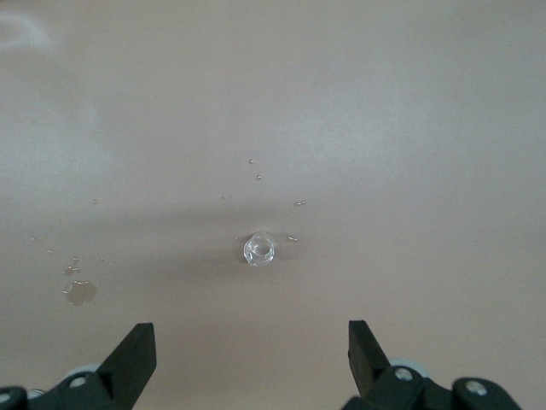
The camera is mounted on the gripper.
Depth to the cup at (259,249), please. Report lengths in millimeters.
610
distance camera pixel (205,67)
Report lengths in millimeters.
575
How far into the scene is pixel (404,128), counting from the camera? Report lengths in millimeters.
576
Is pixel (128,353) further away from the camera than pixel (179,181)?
no
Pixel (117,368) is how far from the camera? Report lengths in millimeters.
114
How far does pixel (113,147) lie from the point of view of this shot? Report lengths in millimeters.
598
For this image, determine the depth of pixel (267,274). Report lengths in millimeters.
615
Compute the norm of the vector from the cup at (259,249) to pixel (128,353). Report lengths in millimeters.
488
